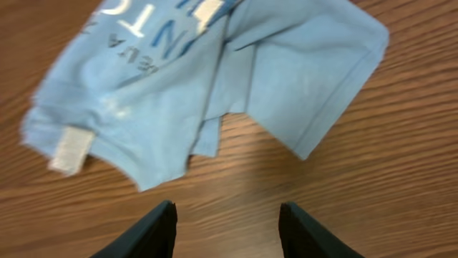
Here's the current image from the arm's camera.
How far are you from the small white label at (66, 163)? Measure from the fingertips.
9.1 inches

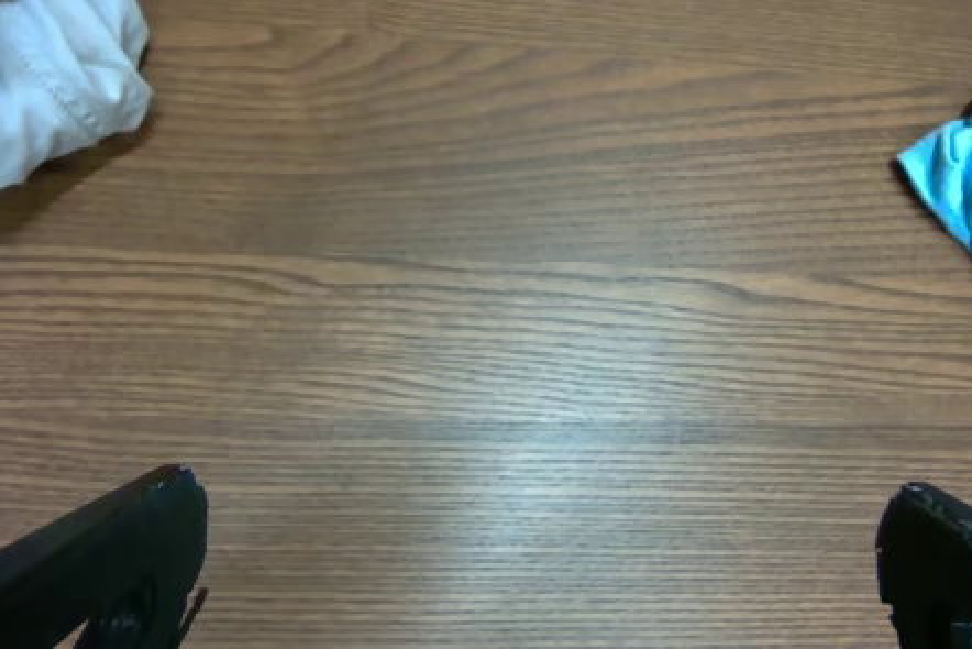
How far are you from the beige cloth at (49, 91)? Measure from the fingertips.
10.7 inches

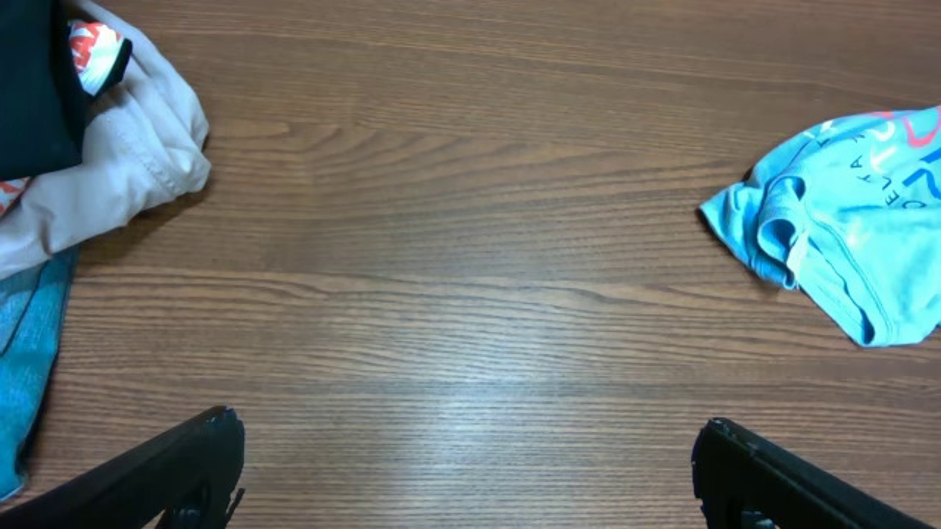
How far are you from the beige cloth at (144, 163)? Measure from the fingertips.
10.9 inches

